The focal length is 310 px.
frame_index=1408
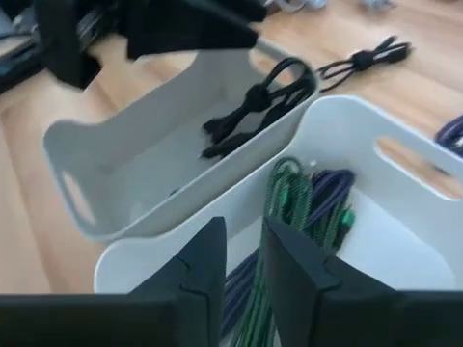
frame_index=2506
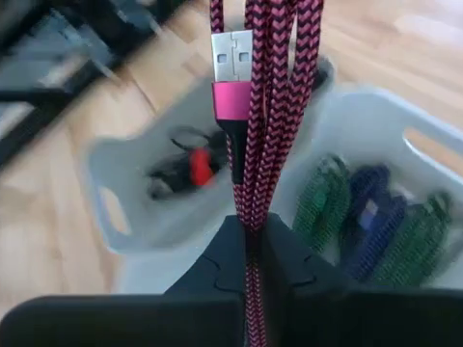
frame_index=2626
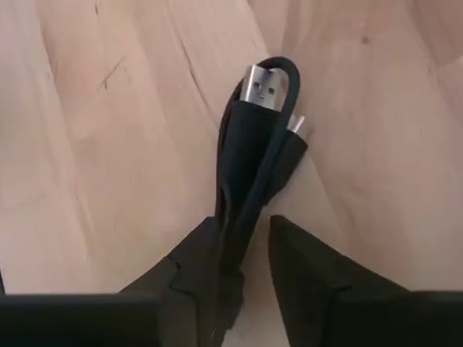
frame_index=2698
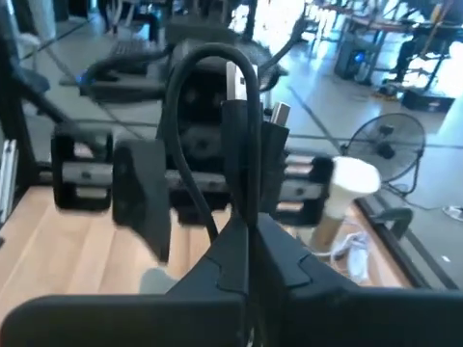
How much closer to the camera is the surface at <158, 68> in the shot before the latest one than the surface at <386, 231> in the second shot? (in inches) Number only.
2.2
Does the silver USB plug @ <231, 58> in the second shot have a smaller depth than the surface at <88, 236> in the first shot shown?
Yes.
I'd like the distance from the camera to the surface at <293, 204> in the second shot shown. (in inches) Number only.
8.7
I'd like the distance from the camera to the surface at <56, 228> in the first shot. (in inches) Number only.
11.5
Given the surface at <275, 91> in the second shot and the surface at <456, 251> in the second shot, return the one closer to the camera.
surface at <275, 91> in the second shot
